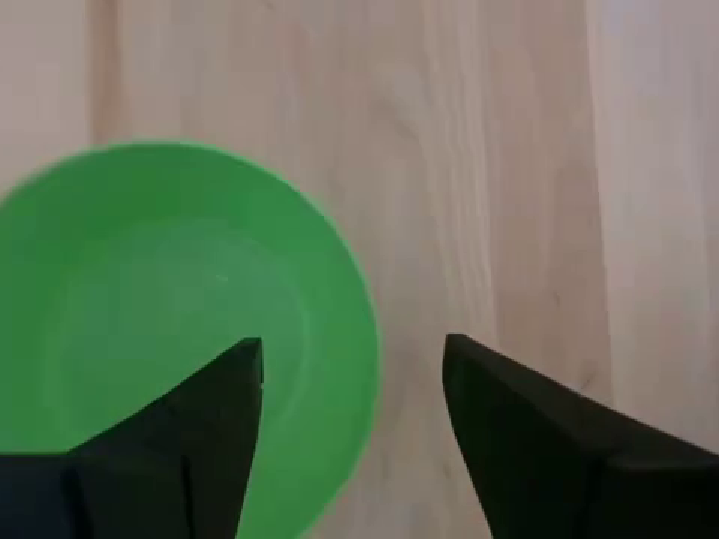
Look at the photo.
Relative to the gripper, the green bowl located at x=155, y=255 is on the left.
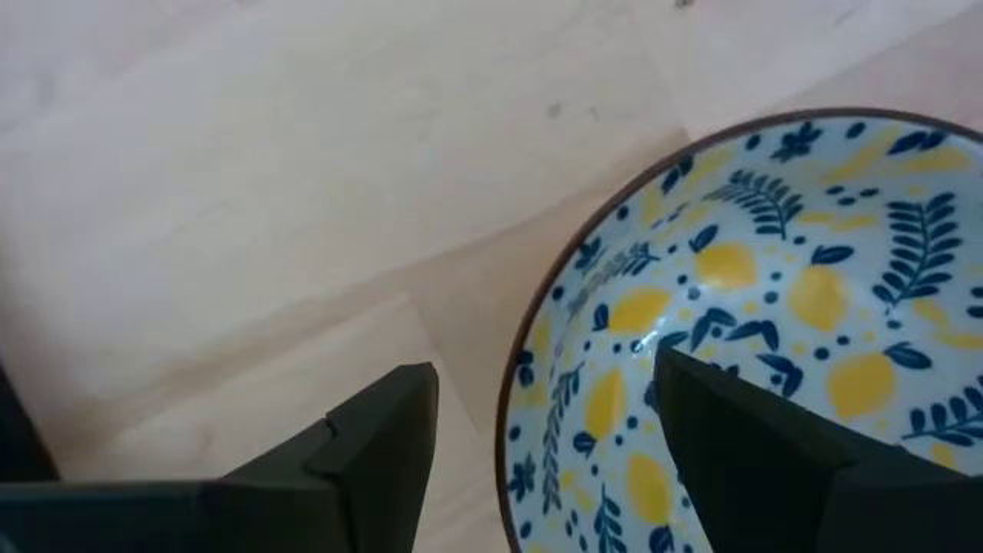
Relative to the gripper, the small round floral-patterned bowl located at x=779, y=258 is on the right.
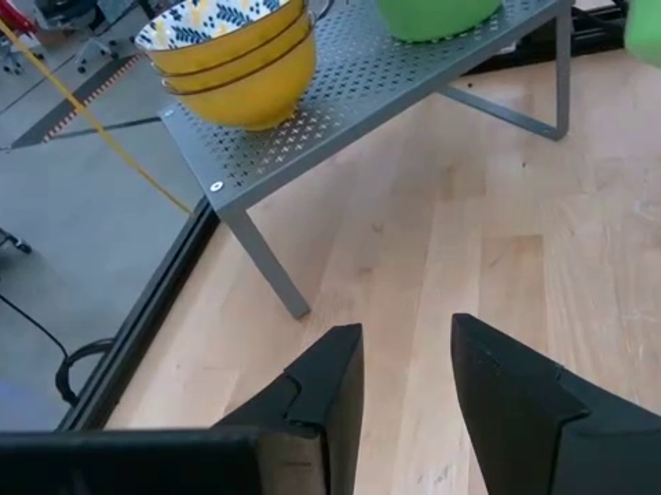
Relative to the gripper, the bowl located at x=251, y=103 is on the left.
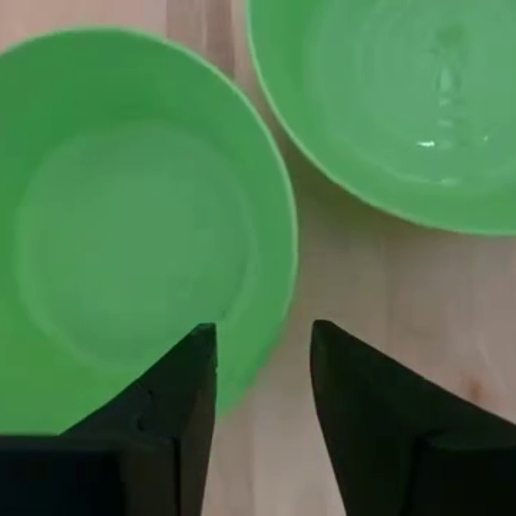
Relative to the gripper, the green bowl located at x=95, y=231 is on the left.
